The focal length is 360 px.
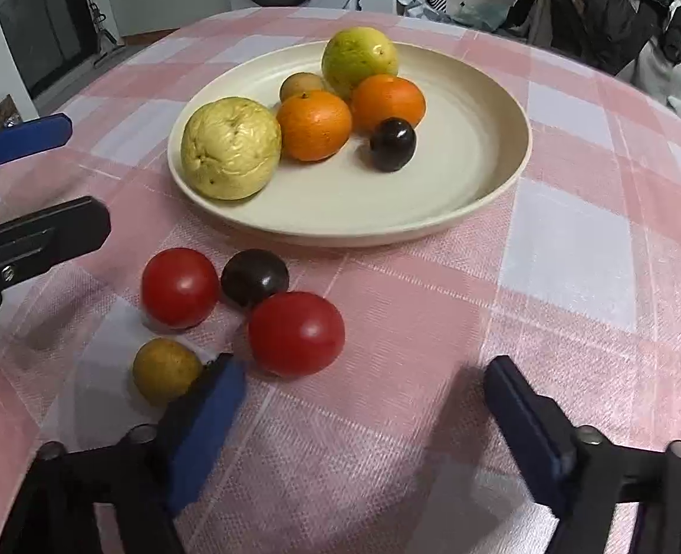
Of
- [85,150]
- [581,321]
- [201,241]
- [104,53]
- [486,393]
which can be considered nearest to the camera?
[486,393]

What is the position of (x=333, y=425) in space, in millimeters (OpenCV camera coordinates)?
(-3, 50, 116)

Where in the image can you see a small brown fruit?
[301, 86]

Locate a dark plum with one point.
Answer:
(392, 144)

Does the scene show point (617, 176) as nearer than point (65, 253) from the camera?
No

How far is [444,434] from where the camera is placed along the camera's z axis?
11.2 cm

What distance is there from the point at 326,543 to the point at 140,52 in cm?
50.2

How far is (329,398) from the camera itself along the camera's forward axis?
122 millimetres

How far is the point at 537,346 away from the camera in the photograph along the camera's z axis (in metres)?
0.128

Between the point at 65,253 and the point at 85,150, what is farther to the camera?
the point at 85,150

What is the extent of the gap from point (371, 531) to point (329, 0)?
1.501 meters

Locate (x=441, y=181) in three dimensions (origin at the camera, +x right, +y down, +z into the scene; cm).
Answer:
(5.3, -5.0, 17.9)

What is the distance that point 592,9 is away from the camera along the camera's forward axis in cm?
56.4

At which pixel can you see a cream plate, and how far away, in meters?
(483, 179), 0.175 meters

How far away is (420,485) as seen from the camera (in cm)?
10.2

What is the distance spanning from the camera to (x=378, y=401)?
0.395ft

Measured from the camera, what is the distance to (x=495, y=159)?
18.1 cm

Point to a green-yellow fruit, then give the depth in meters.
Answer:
(359, 53), 0.184 meters

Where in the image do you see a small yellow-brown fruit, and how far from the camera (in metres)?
[165,369], 0.106 metres

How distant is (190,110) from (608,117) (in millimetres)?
336

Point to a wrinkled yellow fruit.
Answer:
(230, 148)

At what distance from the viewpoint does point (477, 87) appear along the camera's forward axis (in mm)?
206

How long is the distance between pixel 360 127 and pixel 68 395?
20.4 cm
